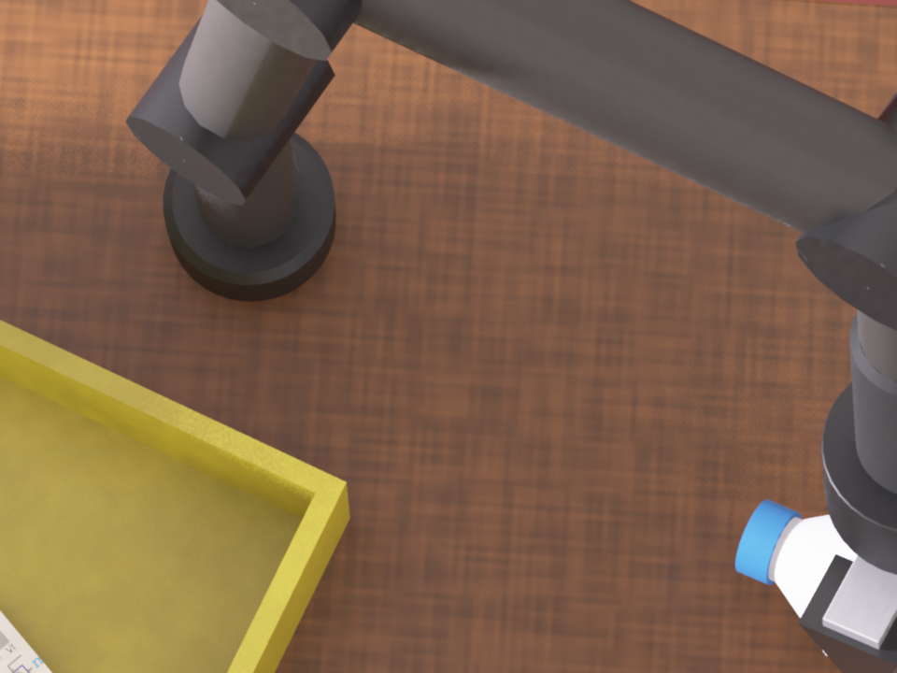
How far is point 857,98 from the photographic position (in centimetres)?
135.9

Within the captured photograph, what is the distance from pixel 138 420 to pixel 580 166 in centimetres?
22.0

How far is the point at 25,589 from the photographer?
1303 millimetres

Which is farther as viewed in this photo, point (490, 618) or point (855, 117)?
point (490, 618)

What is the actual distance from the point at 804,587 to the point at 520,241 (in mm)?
212

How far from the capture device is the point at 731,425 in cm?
132.6

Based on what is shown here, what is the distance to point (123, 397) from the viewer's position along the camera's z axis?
1.249 m

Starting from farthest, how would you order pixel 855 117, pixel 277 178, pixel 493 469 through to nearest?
pixel 493 469, pixel 277 178, pixel 855 117

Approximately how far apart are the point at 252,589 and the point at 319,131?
19.5 cm

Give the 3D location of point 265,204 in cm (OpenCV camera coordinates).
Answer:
(-7.0, -5.1, 125.2)

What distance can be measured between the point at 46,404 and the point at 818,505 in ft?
1.038

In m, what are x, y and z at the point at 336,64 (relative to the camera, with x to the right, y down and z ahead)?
(-0.047, -0.114, 1.360)

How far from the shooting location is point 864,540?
3.658 ft

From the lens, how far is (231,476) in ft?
4.246

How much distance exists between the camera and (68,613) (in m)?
1.301

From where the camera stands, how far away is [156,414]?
1.247 metres

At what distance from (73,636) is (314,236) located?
0.187 meters

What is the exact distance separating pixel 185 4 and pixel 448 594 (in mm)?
274

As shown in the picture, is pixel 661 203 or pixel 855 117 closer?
pixel 855 117

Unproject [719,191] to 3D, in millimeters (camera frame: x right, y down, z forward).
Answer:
(81, -44, 974)

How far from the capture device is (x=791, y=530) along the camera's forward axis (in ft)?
4.035

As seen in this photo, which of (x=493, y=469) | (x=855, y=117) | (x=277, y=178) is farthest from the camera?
(x=493, y=469)
